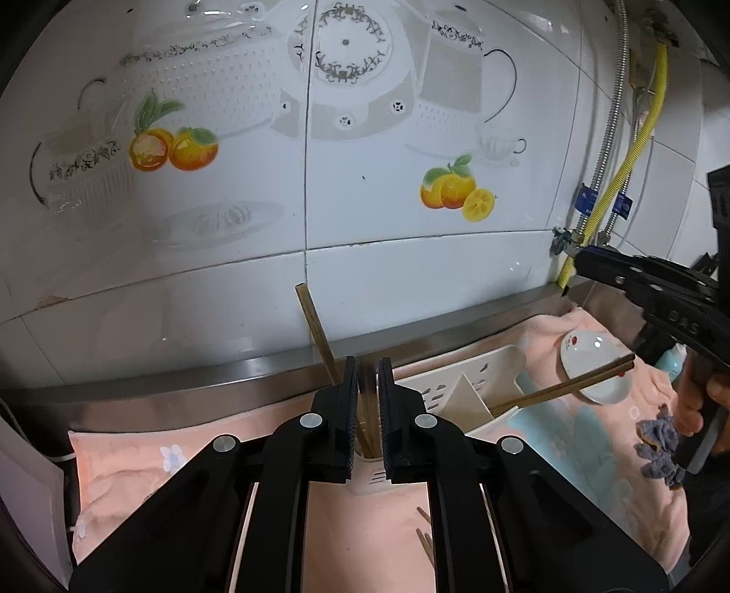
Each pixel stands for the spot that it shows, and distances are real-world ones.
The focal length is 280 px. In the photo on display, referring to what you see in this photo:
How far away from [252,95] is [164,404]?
0.927ft

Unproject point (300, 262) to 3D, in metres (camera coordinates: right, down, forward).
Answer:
(-0.055, -0.027, 0.223)

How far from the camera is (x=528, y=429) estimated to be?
325 millimetres

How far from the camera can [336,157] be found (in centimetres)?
18.3

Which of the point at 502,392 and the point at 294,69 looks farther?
the point at 502,392

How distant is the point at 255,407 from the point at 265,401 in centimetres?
1.4

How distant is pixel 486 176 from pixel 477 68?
0.358ft

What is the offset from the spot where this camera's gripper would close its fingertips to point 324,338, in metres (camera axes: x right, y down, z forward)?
(-0.028, -0.006, 0.053)

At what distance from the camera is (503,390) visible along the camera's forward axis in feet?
0.92

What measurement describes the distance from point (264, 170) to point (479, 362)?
252 millimetres

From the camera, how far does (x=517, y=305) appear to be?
375 mm

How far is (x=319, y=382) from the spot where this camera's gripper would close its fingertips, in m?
0.17

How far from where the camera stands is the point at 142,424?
0.21 metres

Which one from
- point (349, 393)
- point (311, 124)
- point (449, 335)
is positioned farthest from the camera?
point (449, 335)

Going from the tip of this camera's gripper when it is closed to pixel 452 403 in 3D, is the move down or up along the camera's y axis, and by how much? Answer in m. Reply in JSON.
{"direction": "down", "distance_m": 0.080}

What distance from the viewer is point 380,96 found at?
6.47 inches

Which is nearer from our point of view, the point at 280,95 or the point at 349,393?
the point at 349,393

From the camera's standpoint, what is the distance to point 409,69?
15.6cm

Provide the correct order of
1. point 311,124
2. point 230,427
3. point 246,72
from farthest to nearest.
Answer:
1. point 230,427
2. point 311,124
3. point 246,72

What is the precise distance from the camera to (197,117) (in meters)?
0.13

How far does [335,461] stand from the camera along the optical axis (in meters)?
0.07

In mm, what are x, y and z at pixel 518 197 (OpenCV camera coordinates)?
(174, -112, 277)

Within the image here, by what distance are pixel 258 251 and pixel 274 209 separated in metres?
0.04

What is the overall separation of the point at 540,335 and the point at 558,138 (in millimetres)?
336

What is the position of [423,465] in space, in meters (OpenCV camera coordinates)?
(0.015, 0.046, 0.064)

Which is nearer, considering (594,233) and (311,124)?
(311,124)

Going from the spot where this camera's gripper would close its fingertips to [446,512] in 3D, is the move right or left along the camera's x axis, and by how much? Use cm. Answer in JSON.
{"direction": "right", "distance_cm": 1.7}
